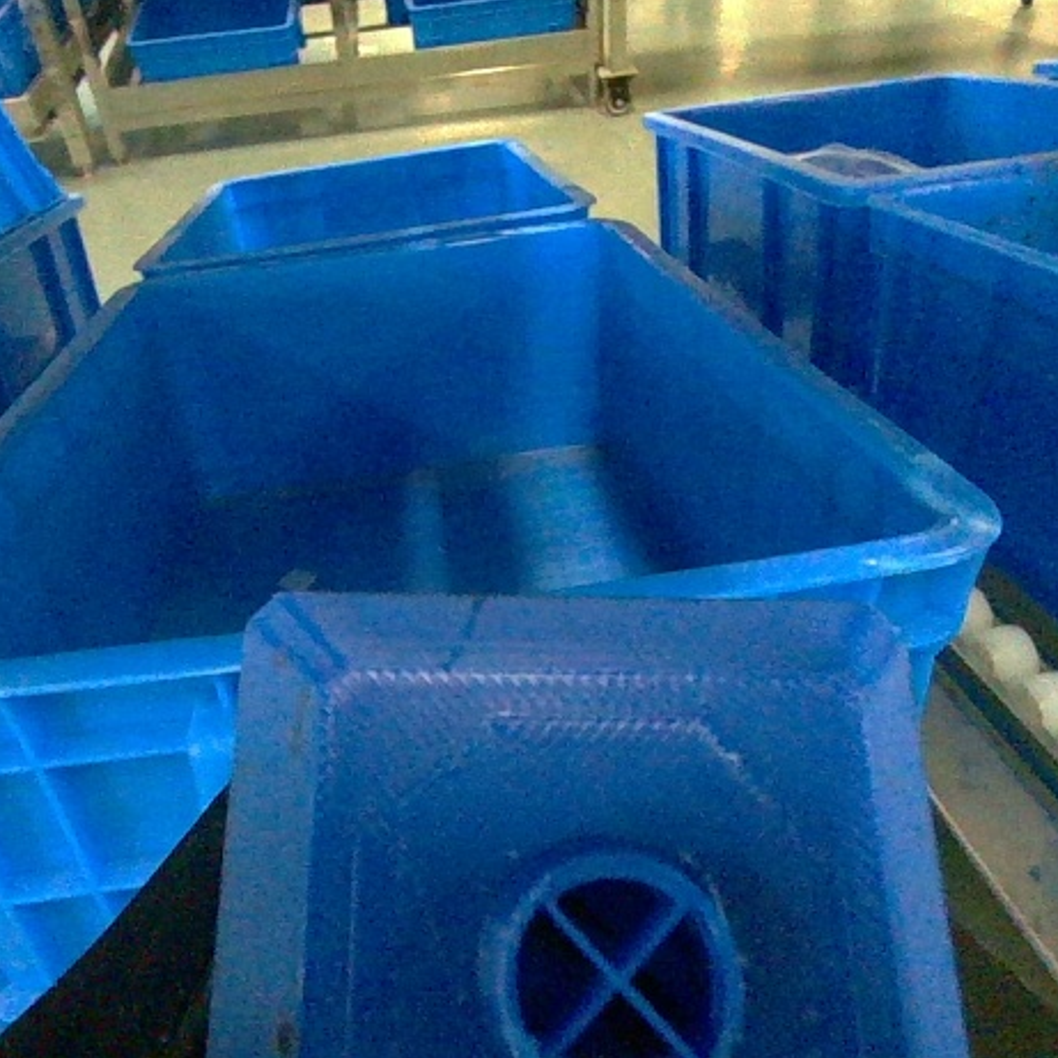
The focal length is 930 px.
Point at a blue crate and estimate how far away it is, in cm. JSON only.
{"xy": [476, 187], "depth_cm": 99.5}
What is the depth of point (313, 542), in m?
0.597
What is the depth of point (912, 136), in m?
1.008
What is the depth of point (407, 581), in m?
0.553
